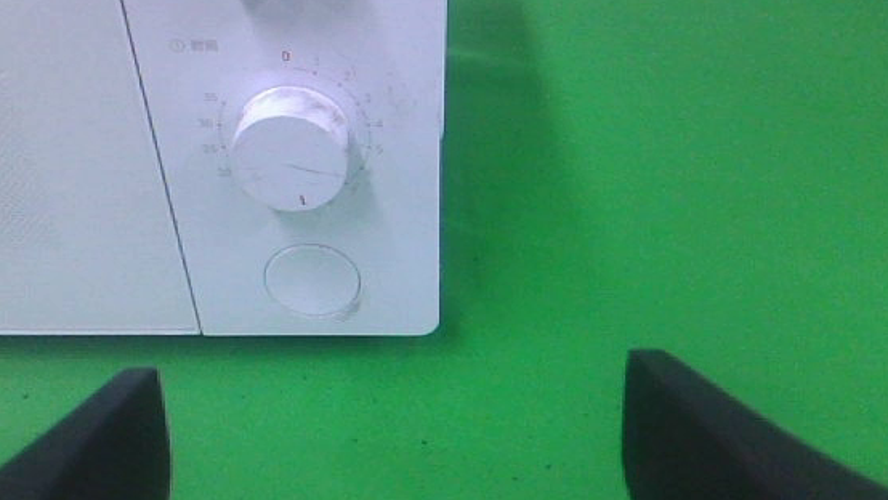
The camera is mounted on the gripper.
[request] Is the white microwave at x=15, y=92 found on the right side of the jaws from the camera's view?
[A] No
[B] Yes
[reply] [A]
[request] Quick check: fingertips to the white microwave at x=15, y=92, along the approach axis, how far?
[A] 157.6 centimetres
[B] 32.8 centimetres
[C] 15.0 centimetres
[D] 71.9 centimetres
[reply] [C]
